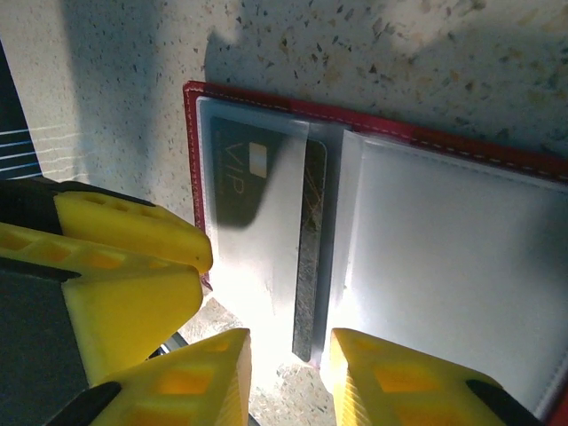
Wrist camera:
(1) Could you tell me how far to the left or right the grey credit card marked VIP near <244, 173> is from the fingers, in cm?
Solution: 1.6 cm left
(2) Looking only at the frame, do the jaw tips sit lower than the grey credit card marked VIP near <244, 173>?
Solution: yes
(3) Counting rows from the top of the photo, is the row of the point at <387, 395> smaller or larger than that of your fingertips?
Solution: larger
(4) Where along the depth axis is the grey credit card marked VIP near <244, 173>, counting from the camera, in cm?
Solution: approx. 12.3 cm
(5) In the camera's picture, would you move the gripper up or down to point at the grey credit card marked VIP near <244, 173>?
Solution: up
